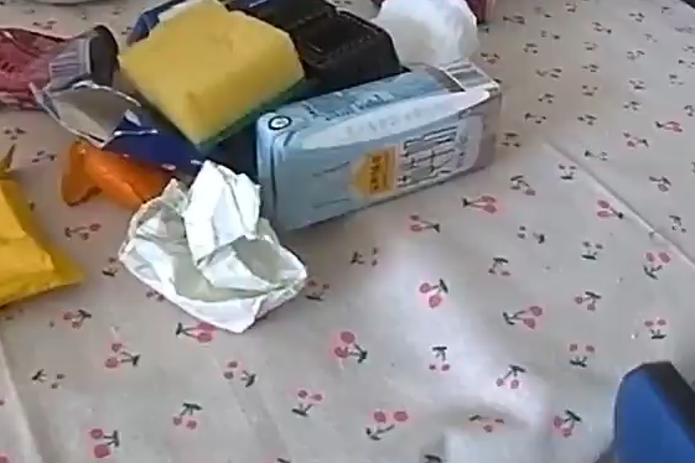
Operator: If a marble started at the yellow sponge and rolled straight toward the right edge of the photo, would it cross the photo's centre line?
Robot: yes
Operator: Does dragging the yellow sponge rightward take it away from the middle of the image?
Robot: no
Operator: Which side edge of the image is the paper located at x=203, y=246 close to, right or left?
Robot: left
